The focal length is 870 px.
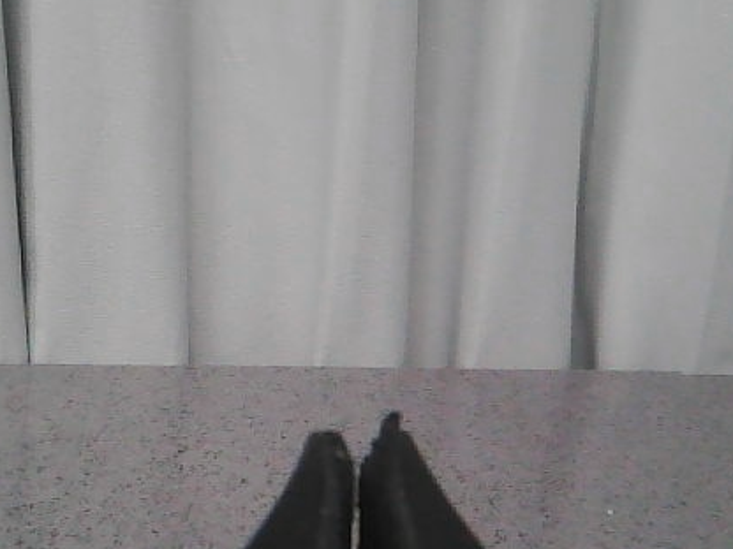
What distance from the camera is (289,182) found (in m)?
0.609

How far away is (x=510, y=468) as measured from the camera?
0.513m

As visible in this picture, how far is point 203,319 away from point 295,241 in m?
0.093

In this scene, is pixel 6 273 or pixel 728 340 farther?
pixel 728 340

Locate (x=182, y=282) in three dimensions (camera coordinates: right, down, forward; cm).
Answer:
(-12.9, 0.5, 61.0)

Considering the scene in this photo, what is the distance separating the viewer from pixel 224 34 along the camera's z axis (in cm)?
59.2

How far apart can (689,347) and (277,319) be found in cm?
32.4

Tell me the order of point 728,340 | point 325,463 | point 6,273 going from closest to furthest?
1. point 325,463
2. point 6,273
3. point 728,340

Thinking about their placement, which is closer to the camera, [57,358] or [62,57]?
[62,57]

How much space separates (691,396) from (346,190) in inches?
11.68

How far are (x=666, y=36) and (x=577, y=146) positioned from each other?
99mm

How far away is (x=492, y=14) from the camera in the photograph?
590 mm

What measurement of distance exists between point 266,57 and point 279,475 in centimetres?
28.3

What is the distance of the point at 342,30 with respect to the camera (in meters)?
0.567

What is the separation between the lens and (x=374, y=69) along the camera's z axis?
568 mm

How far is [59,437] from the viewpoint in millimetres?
501

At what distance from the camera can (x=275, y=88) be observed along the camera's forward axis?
59.6 centimetres

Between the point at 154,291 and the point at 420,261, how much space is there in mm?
195

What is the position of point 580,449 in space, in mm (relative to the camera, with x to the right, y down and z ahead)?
(133, 109, 545)

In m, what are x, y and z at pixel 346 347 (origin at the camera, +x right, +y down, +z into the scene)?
(-0.015, 0.053, 0.634)

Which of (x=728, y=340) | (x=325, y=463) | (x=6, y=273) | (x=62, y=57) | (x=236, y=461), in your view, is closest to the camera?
(x=325, y=463)

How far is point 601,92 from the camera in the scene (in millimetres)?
657

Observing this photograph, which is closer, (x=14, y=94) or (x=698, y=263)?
(x=14, y=94)
